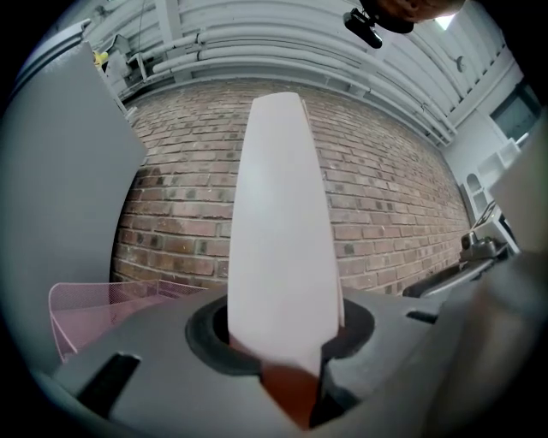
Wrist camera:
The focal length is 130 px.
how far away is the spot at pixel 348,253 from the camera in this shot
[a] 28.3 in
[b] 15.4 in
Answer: b
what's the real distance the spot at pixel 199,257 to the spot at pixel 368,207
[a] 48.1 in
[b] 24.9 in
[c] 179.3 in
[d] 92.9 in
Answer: b
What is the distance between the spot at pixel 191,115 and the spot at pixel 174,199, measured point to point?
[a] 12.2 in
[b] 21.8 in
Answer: b
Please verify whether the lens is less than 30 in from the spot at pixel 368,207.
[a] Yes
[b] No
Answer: a
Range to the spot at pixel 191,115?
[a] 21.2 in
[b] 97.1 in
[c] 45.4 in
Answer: a
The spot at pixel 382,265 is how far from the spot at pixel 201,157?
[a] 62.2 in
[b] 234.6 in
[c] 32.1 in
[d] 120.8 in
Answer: c
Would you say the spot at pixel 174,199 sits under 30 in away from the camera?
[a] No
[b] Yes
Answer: b
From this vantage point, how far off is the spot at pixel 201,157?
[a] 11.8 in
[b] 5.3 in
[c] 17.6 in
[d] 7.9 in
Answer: c
